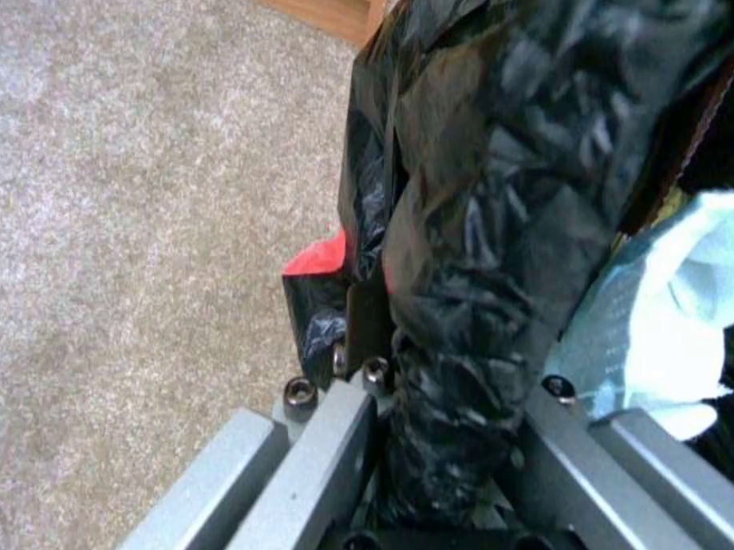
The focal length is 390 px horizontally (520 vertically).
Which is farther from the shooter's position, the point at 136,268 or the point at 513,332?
the point at 136,268

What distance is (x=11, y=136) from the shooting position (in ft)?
1.13

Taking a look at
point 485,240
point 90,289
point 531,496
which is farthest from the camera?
point 90,289

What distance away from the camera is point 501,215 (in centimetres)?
6.2

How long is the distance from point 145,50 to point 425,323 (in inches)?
17.40

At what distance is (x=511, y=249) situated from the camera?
63 mm

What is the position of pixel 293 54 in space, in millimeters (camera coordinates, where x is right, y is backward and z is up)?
(-82, -433, 185)

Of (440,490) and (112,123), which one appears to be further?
(112,123)

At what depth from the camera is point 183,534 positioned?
0.06 m

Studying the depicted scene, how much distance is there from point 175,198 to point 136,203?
3.4cm

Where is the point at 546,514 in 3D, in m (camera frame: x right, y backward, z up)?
(0.038, -0.082, -0.038)

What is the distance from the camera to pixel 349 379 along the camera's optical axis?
107 millimetres

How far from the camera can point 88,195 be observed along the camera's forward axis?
0.34 m

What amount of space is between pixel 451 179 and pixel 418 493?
4.8cm

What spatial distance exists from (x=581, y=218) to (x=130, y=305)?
348 millimetres

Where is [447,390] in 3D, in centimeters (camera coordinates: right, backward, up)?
(1.5, -7.3, -1.6)

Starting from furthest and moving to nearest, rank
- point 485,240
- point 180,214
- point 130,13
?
point 130,13 > point 180,214 > point 485,240

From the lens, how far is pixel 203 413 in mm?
307

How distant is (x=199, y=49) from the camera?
1.345ft

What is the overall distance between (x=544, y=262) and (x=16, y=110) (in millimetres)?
467

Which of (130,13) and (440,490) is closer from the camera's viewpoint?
(440,490)

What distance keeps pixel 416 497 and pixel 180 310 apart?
0.30 meters

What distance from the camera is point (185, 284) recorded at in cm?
33.4
